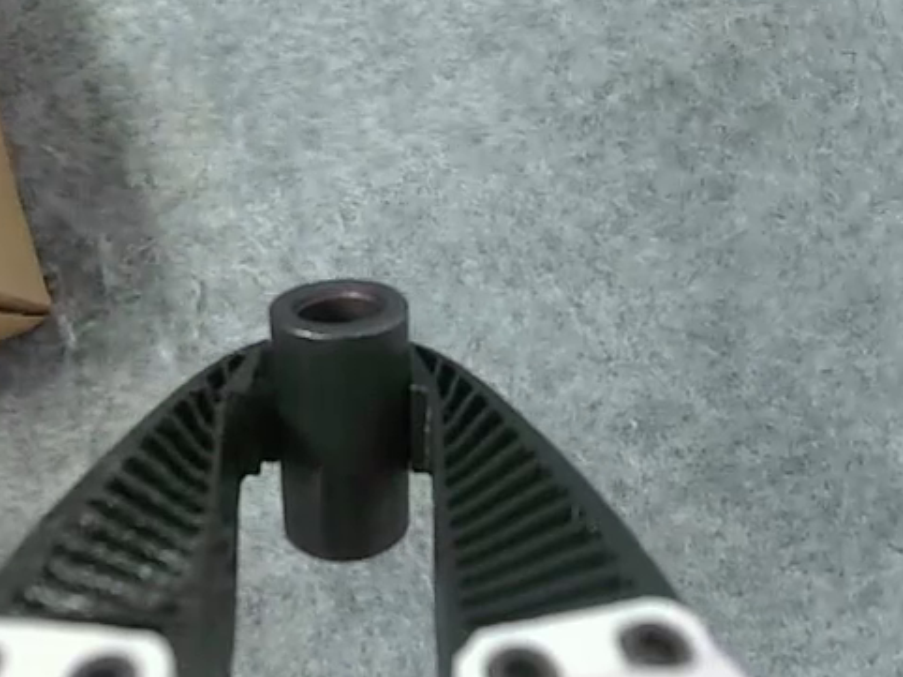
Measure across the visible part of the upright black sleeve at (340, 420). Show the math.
Actual size: about 2.0 cm
Edge pixels: (275, 422), (410, 419)
Size in the image = sqrt((410 - 275)^2 + (422 - 419)^2) = 135 px
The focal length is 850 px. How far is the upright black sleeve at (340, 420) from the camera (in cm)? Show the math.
Depth = focal length * actual size / size in the image = 850 * 2.0 / 135 = 12.6 cm
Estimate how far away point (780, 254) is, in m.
0.29
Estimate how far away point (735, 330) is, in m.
0.29
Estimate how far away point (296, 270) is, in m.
0.29
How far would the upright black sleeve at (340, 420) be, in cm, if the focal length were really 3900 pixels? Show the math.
Depth = focal length * actual size / size in the image = 3900 * 2.0 / 135 = 57.8 cm
